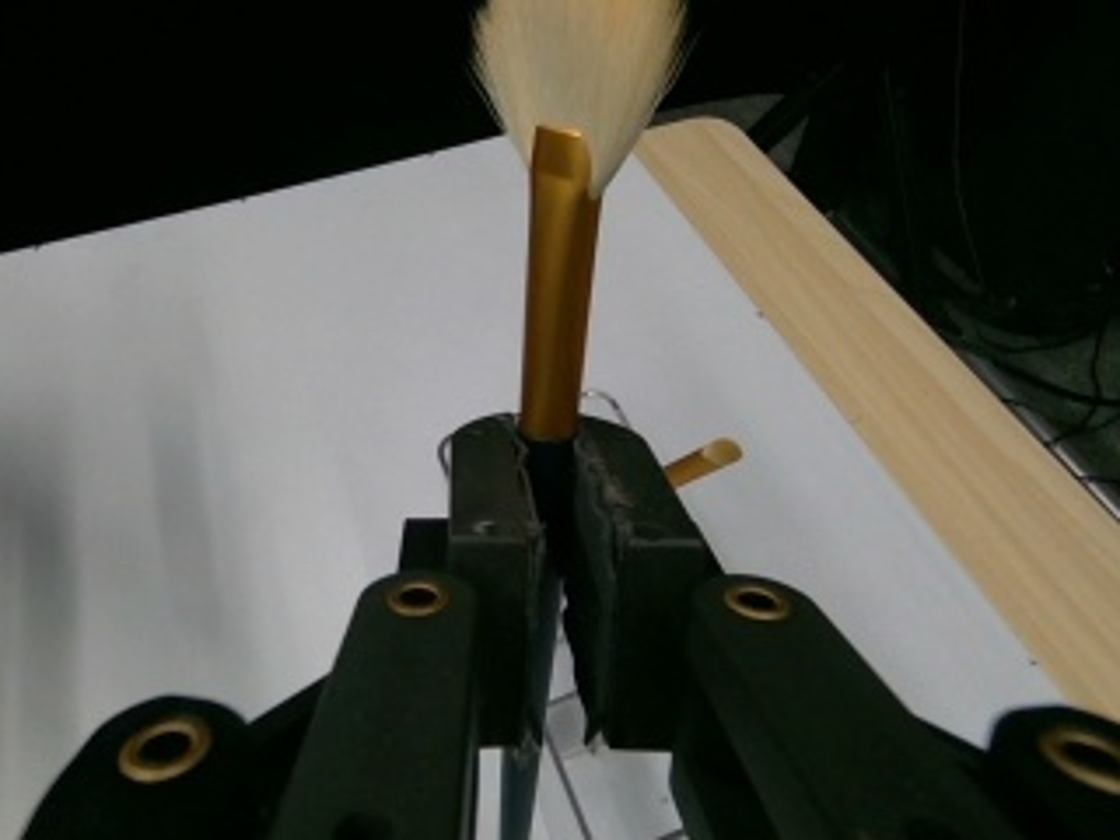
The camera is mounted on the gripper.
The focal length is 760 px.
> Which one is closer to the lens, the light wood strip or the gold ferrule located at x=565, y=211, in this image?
the gold ferrule
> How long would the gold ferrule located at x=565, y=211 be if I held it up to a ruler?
3.7 centimeters
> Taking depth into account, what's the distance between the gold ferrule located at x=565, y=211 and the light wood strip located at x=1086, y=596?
37.6 centimeters
